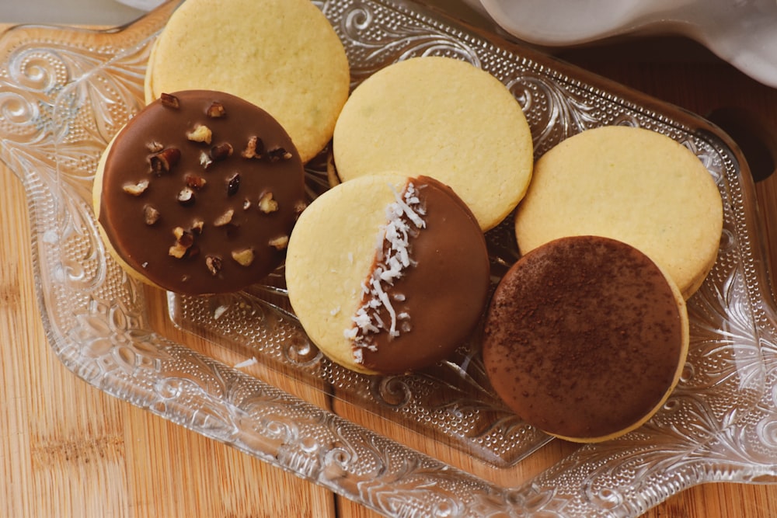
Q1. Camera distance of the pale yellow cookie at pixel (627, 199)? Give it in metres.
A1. 0.326

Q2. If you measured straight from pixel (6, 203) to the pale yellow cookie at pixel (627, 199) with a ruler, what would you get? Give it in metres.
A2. 0.187

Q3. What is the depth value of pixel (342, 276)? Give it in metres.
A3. 0.317

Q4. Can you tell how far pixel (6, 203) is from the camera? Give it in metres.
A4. 0.350

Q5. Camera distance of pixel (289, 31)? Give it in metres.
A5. 0.333

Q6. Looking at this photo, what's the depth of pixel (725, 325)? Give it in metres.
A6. 0.342

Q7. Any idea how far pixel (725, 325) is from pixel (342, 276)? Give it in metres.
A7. 0.118

